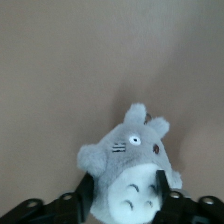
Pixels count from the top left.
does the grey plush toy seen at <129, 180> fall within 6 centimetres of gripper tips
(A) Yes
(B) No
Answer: (A) Yes
